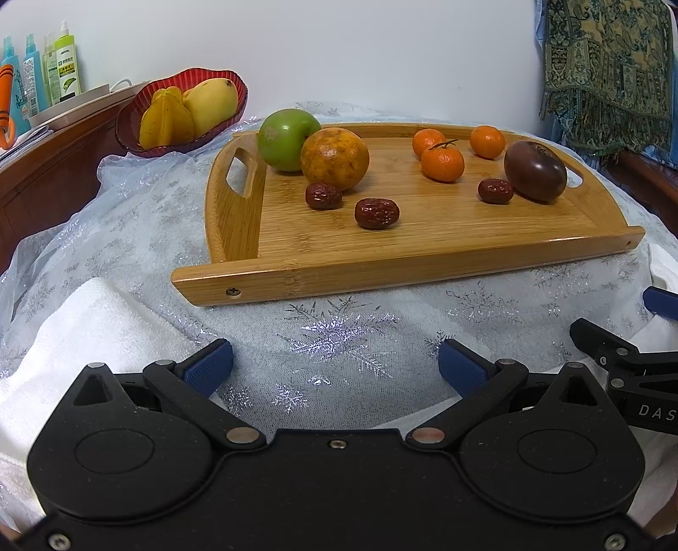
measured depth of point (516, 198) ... 25 cm
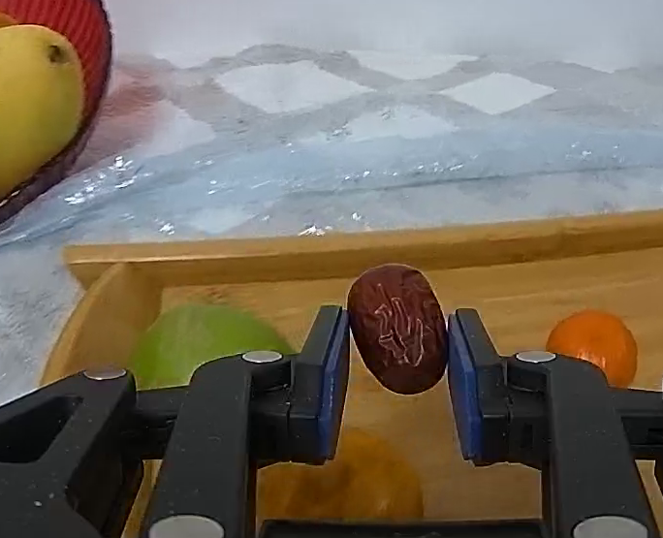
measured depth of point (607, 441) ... 8 cm
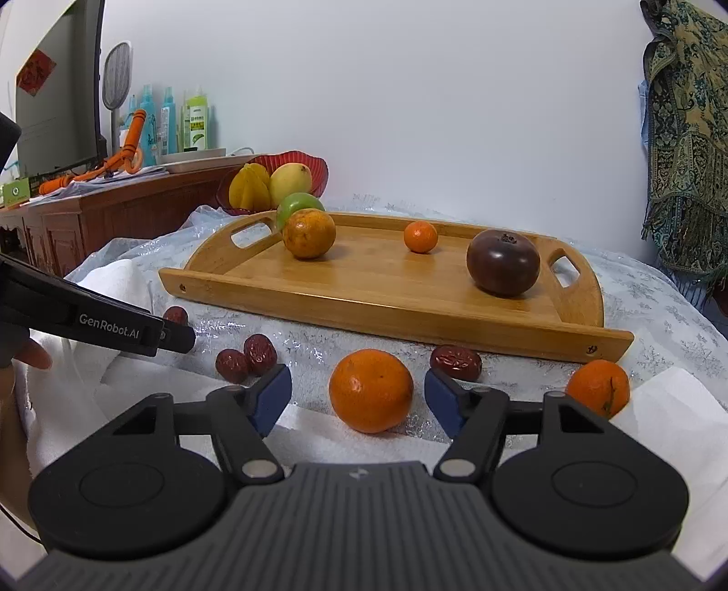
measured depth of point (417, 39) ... 59 cm
